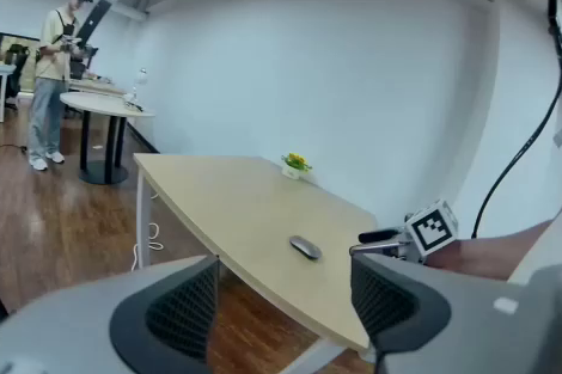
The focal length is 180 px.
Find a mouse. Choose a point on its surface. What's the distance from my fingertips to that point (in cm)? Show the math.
Where the fingertips would meet: at (302, 256), depth: about 11.0 cm
Mouse: at (305, 246), depth: about 52.3 cm
Ahead = object depth - fingertip depth = 52.3 - 11.0 = 41.3 cm
Right of the fingertips: about 3.7 cm
Down from the fingertips: about 17.0 cm
Total distance = sqrt(ahead^2 + right^2 + down^2) = sqrt(41.3^2 + 3.7^2 + 17.0^2) = 44.8 cm
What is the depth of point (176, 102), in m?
2.099
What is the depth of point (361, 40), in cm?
110.8
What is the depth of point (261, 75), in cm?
150.1
